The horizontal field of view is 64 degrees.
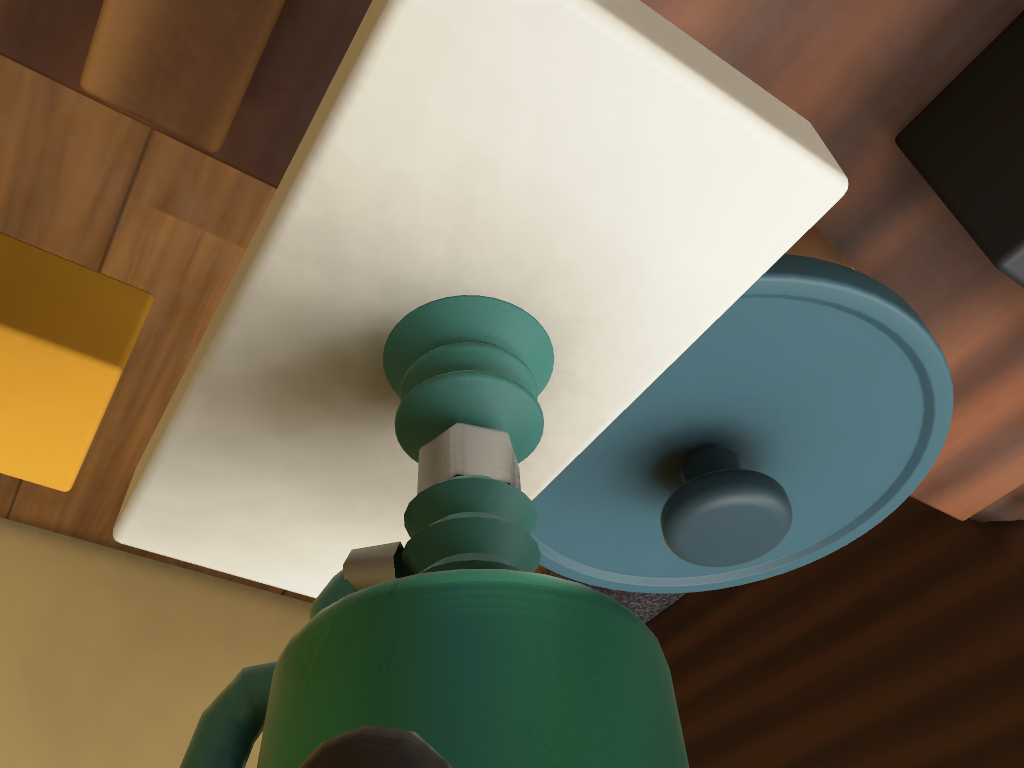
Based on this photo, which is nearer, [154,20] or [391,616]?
[391,616]

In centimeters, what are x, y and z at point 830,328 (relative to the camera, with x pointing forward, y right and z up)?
(18.9, 7.3, 1.3)

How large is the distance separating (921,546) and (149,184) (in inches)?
38.80

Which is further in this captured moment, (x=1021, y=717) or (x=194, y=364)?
(x=1021, y=717)

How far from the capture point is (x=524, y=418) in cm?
10.8

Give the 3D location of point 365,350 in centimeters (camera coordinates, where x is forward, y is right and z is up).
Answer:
(11.7, -2.1, 0.5)

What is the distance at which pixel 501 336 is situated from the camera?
0.112 metres

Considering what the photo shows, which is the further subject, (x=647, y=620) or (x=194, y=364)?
(x=647, y=620)

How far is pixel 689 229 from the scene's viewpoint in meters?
0.106

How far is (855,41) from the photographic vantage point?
20.3 cm

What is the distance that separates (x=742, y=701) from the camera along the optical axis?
2.482 feet

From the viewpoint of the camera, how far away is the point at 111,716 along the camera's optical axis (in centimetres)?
141.7

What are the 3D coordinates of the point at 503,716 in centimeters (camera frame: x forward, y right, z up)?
(6.2, -0.1, -2.5)

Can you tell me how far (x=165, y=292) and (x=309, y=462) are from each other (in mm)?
1171

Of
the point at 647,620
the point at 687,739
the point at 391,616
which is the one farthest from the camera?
the point at 647,620

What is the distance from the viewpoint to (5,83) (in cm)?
97.6

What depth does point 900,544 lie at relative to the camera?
2.222 feet

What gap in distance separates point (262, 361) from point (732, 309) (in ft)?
0.355

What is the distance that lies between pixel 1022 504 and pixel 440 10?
661 mm

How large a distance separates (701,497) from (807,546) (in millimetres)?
74

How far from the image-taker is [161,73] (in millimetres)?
170

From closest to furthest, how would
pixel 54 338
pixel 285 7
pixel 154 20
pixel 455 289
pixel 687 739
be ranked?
1. pixel 455 289
2. pixel 154 20
3. pixel 285 7
4. pixel 54 338
5. pixel 687 739

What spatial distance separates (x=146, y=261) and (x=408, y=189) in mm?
1180
